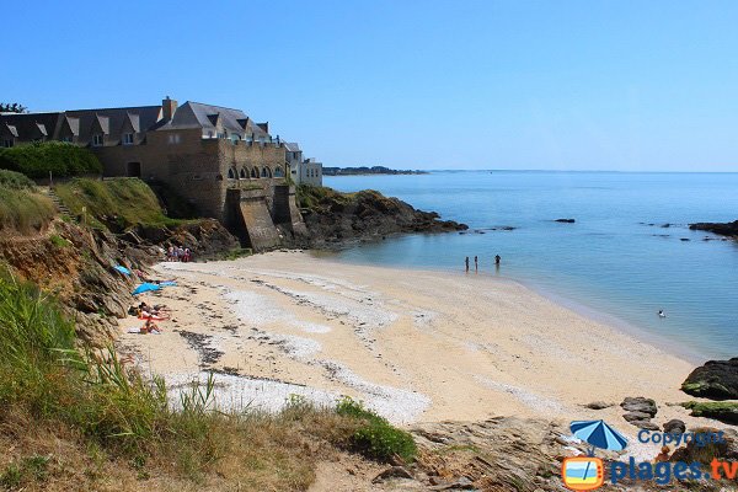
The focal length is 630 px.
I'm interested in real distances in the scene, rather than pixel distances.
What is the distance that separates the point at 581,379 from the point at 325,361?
22.1ft

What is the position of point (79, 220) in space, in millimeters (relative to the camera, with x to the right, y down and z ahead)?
(-13454, -1171, 29078)

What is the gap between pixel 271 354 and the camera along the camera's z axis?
16.4 m

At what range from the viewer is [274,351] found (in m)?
16.8

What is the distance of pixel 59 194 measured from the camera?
30859 mm

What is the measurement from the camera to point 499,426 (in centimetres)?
1079

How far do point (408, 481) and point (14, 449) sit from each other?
4312mm

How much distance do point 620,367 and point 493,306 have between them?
312 inches

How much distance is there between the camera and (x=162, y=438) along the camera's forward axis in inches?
278

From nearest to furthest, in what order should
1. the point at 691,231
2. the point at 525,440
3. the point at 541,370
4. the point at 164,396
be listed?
the point at 164,396 → the point at 525,440 → the point at 541,370 → the point at 691,231

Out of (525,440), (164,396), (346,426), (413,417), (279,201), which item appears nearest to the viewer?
(164,396)

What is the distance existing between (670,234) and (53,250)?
54667 mm

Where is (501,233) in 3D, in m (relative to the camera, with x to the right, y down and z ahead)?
(12.12, -1.18, 57.38)

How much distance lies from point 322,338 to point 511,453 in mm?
9814

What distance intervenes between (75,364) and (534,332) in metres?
16.7

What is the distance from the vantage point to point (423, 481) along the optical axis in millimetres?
7629

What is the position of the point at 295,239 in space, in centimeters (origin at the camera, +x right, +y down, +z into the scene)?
(-507, -47, 4341)

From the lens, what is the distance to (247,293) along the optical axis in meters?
24.5

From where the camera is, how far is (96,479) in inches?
244

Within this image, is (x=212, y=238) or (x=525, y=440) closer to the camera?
(x=525, y=440)

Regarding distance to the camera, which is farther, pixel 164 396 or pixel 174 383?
pixel 174 383

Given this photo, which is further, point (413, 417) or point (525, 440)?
point (413, 417)

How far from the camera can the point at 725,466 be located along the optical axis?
31.6 feet
